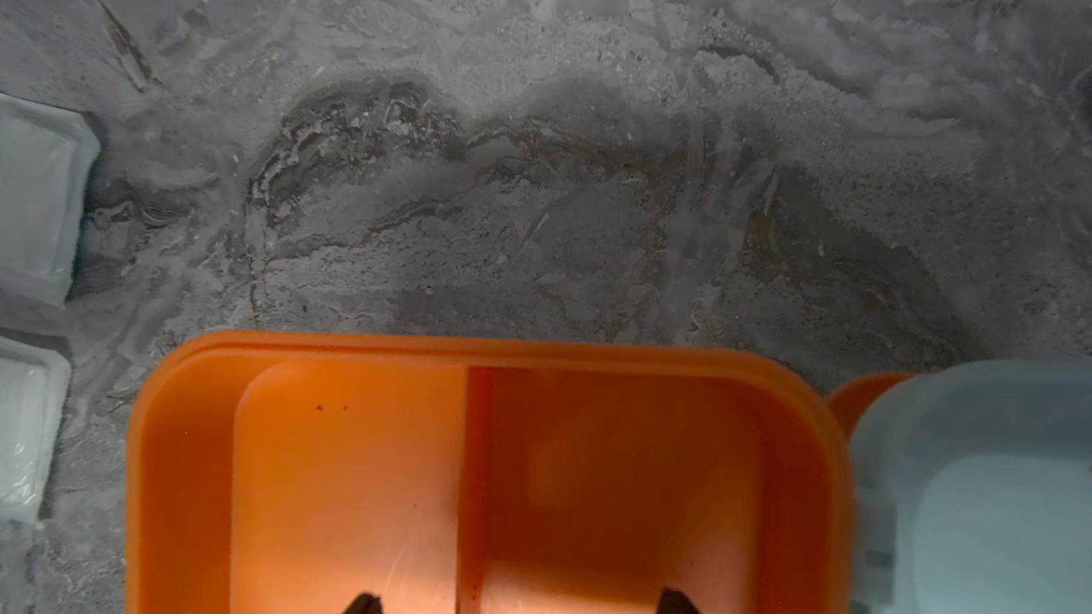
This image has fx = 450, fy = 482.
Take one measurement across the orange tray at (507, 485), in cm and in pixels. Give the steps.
True size ≈ 16.7 cm
Opposite edges: (127, 554), (850, 559)
Apparent size = √((850 − 127)² + (559 − 554)²) = 723 px
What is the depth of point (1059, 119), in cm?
20.2
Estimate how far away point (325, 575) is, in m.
0.129
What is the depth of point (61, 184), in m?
0.244
